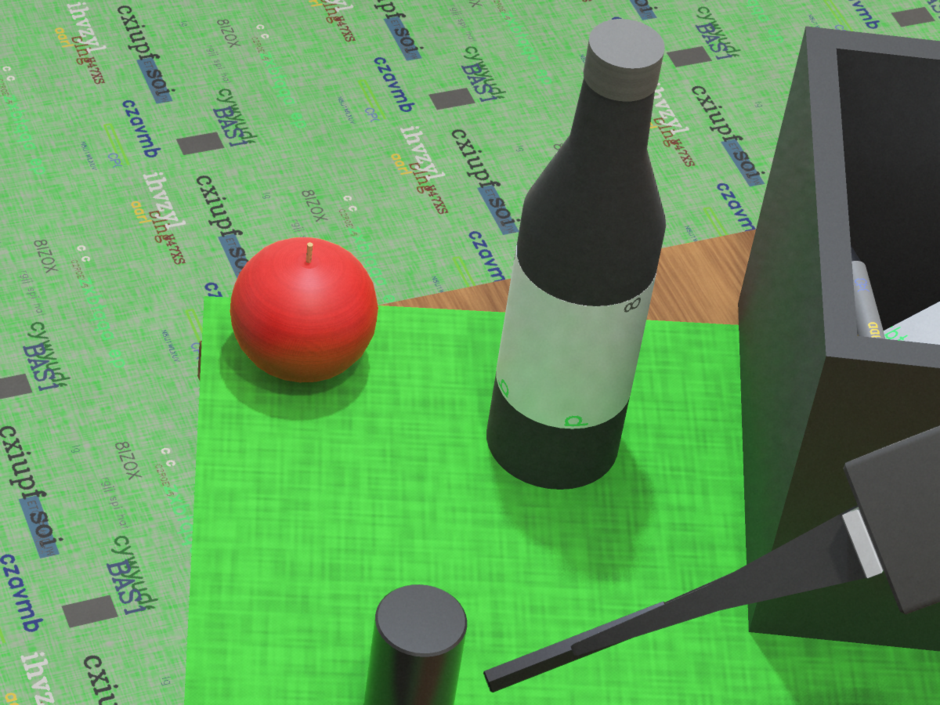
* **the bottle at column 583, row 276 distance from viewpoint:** 117.5 cm
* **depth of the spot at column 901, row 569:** 92.3 cm
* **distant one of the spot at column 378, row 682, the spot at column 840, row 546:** the spot at column 378, row 682
